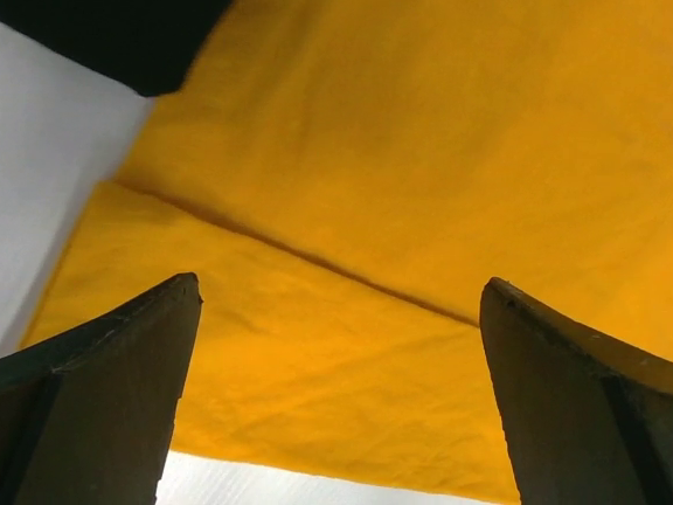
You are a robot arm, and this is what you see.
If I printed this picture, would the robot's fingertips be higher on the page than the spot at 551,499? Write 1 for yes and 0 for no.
1
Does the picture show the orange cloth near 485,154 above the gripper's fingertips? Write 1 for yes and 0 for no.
1
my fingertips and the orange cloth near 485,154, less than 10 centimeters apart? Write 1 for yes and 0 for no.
1
